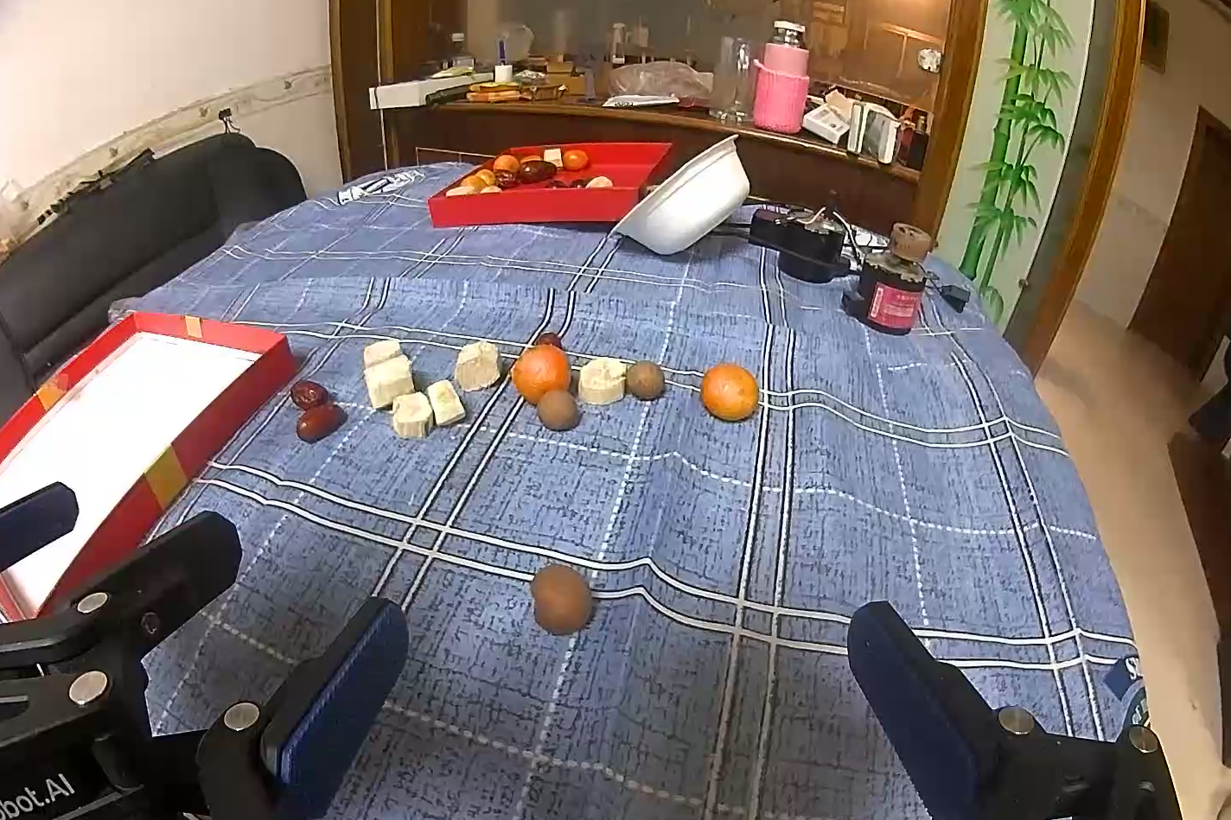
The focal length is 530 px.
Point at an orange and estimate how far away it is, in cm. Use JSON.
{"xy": [727, 387], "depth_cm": 28.5}
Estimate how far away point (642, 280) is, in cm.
42.8
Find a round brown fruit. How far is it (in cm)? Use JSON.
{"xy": [564, 606], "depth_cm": 19.0}
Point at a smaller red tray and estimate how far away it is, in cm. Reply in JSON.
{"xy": [631, 165], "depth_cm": 63.2}
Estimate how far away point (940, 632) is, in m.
0.20
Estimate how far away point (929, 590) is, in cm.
21.6
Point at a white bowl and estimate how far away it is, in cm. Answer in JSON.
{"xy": [708, 188], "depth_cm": 39.1}
